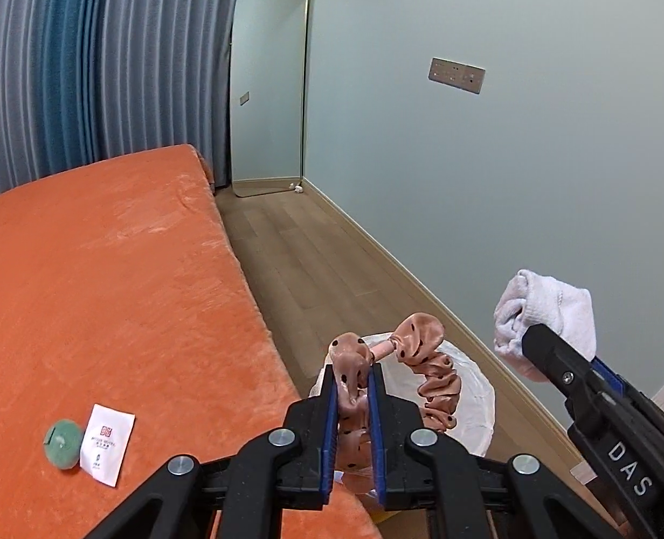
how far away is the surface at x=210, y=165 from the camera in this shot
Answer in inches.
76
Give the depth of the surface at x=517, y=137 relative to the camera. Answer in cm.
84
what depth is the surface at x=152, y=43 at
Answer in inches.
53
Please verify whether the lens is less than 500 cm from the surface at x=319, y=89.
yes
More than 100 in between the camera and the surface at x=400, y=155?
no
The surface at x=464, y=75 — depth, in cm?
94
